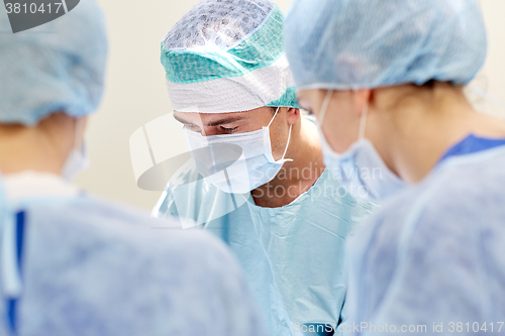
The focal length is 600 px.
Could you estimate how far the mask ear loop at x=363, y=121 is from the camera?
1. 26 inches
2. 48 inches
1
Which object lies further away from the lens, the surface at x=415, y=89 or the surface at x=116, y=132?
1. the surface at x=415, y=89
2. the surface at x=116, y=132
2
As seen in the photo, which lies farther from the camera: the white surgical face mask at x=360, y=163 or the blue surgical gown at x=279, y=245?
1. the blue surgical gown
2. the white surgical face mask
1
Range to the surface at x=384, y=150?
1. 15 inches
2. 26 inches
2
